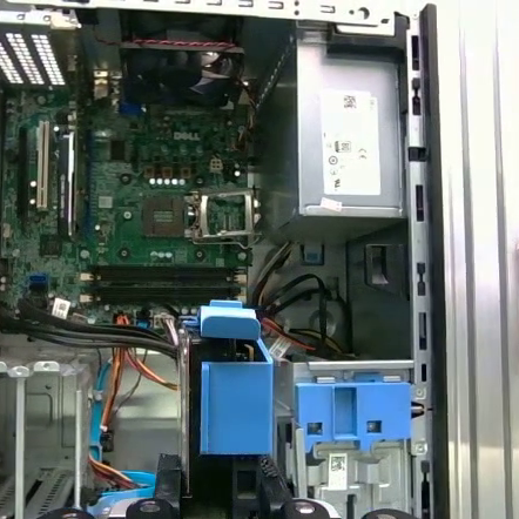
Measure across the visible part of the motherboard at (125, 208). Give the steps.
Actual span ≈ 24.9 cm
Edge pixels: (2, 202), (256, 215)
Span in pixels = √((256 − 2)² + (215 − 202)²) = 254 px
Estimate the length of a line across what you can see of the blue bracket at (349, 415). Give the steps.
Actual span ≈ 8.1 cm
Edge pixels: (297, 417), (410, 414)
Span in pixels = √((410 − 297)² + (417 − 414)²) = 113 px
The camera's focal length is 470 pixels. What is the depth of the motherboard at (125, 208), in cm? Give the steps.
Depth = focal length × actual span ÷ span in pixels = 470 × 24.9 ÷ 254 = 46.1 cm
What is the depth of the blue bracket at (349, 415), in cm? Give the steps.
Depth = focal length × actual span ÷ span in pixels = 470 × 8.1 ÷ 113 = 33.7 cm
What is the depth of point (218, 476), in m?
0.138
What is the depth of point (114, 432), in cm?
46.8
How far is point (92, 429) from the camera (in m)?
0.388
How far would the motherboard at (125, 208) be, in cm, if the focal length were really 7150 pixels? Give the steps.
Depth = focal length × actual span ÷ span in pixels = 7150 × 24.9 ÷ 254 = 700.9 cm
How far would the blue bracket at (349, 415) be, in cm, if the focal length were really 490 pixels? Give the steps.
Depth = focal length × actual span ÷ span in pixels = 490 × 8.1 ÷ 113 = 35.1 cm
